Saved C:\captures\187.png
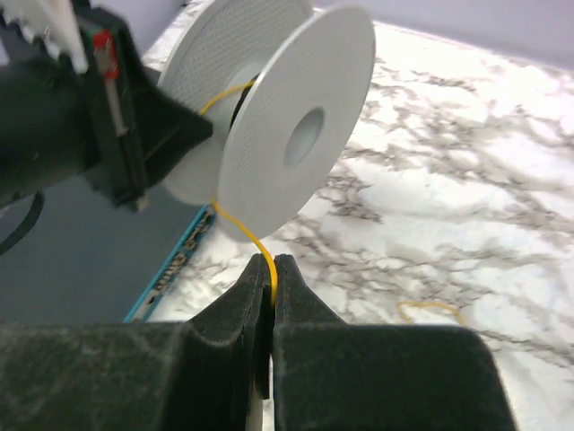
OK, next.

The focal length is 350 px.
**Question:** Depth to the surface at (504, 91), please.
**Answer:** approx. 510 millimetres

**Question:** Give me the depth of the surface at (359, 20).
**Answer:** approx. 243 millimetres

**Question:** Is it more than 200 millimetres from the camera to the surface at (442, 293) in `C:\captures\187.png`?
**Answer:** yes

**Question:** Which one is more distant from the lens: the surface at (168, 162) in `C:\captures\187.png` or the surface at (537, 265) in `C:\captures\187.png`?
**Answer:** the surface at (537, 265) in `C:\captures\187.png`

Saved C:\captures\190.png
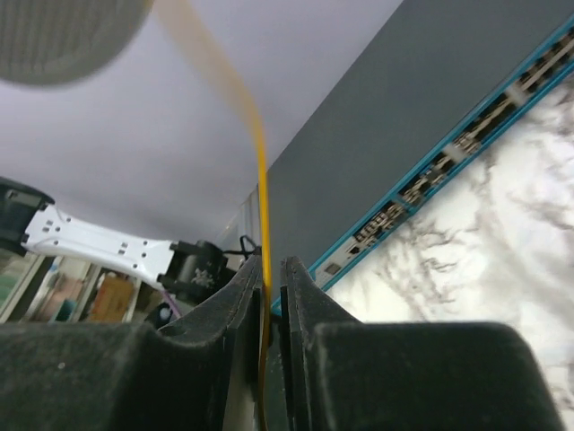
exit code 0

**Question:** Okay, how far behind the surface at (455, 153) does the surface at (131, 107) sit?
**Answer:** approx. 311 millimetres

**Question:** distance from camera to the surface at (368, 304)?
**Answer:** approx. 366 millimetres

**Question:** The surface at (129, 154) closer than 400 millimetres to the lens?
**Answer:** no

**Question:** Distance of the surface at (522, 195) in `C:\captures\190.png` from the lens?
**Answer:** approx. 281 millimetres

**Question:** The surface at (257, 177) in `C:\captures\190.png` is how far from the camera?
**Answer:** approx. 765 millimetres

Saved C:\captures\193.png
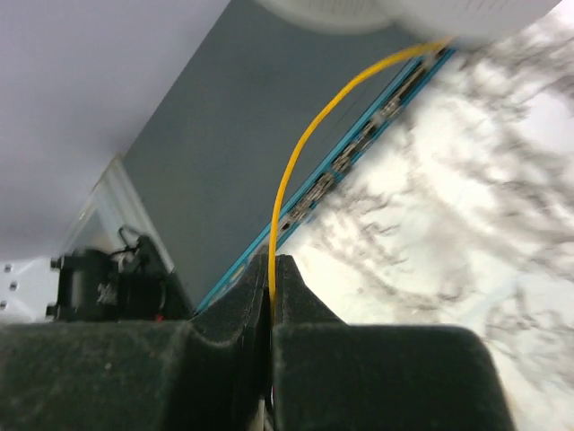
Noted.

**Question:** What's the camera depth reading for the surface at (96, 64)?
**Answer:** approx. 515 millimetres

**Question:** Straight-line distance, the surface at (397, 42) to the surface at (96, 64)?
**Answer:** approx. 435 millimetres

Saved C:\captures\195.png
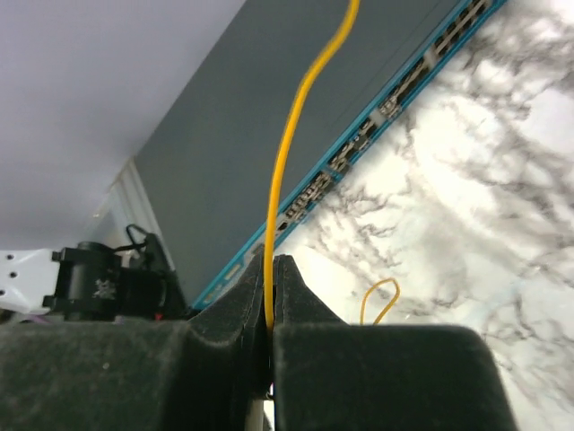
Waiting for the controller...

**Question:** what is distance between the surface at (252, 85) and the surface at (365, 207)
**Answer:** approx. 206 millimetres

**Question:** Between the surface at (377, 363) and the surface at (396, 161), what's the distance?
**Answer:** approx. 320 millimetres

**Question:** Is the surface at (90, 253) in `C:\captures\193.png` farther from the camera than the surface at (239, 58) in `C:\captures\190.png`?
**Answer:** no

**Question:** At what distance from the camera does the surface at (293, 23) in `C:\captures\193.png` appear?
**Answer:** approx. 393 millimetres

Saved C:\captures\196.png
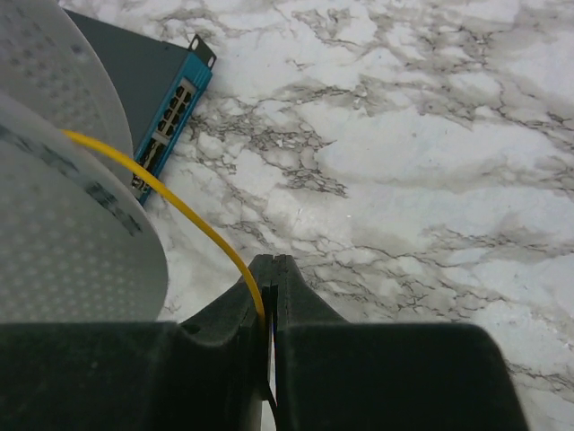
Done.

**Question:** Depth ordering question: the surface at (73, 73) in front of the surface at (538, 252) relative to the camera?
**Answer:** yes

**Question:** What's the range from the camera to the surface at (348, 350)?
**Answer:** approx. 33 millimetres

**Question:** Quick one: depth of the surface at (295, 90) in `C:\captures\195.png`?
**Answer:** approx. 375 millimetres

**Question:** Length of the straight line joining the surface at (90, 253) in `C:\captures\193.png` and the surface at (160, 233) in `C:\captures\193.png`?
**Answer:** approx. 85 millimetres

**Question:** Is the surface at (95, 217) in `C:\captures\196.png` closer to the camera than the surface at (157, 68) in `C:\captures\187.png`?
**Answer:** yes

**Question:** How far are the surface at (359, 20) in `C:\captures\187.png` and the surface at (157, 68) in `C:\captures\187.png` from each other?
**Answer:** approx. 533 millimetres

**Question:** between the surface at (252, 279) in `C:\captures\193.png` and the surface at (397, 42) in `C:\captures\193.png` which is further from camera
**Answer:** the surface at (397, 42) in `C:\captures\193.png`

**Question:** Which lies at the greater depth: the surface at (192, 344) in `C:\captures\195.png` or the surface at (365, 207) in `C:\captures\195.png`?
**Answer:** the surface at (365, 207) in `C:\captures\195.png`

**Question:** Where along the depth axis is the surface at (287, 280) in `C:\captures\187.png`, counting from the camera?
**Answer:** approx. 108 millimetres

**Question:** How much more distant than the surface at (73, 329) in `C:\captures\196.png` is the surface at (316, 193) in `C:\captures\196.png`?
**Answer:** approx. 305 millimetres

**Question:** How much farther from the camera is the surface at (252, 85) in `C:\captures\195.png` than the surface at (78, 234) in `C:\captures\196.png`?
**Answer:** 337 millimetres

